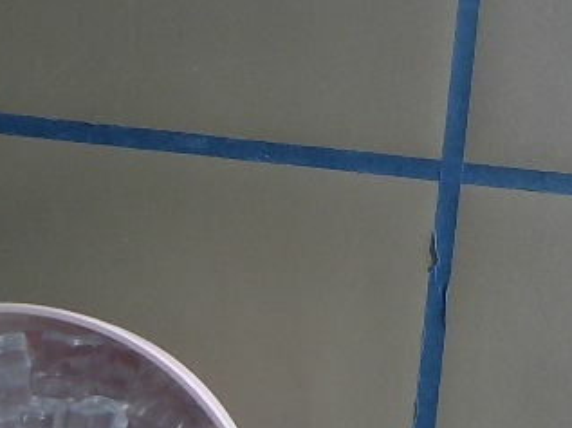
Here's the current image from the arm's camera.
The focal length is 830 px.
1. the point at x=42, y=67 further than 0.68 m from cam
No.
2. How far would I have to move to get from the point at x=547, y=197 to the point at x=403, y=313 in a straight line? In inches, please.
Around 3.4 in.
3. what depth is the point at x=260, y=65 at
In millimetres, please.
Around 401 mm.
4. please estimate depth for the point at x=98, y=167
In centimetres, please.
Around 40.9 cm.
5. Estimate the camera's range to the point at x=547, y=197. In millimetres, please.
Around 385 mm.
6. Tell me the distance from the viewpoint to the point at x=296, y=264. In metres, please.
Around 0.398 m.
